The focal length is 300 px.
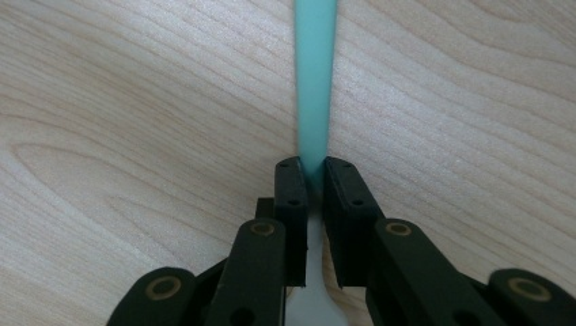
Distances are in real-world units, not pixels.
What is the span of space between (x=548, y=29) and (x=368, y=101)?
0.067 meters

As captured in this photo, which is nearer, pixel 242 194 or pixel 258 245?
pixel 258 245

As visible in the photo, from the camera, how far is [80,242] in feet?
0.388

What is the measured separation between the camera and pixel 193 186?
114 mm

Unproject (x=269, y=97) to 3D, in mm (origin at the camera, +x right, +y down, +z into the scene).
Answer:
(-6, -25, 109)

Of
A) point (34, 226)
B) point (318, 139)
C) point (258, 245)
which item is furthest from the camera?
point (34, 226)

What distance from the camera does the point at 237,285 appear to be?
5.3 cm

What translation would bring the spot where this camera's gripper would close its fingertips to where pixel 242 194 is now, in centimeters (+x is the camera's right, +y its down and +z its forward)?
(-2.6, 0.4, 0.2)

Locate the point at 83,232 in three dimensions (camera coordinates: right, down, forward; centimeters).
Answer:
(-8.2, 2.8, 11.8)

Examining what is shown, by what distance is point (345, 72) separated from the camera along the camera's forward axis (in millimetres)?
107

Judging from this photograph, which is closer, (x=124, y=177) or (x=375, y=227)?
(x=375, y=227)

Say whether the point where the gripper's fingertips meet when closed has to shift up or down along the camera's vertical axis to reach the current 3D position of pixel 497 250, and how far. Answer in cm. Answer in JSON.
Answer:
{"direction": "down", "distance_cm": 2.6}

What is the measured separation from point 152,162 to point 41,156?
0.142 feet

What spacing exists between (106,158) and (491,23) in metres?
0.150

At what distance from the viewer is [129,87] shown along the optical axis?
109mm

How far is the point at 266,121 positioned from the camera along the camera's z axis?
0.110 meters

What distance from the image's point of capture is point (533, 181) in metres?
0.112

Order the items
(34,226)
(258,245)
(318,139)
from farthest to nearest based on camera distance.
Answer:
1. (34,226)
2. (318,139)
3. (258,245)

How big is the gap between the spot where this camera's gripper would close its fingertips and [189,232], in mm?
52

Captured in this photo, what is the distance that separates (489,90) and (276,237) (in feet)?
0.318

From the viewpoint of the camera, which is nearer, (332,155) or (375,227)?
(375,227)

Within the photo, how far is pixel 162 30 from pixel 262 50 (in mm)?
37

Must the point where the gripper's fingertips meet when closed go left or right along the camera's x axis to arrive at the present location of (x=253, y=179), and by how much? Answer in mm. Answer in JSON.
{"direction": "left", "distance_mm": 22}

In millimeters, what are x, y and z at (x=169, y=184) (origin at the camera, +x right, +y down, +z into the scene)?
(-46, 8, 114)

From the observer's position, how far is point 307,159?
0.096m

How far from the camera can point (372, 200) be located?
0.251ft
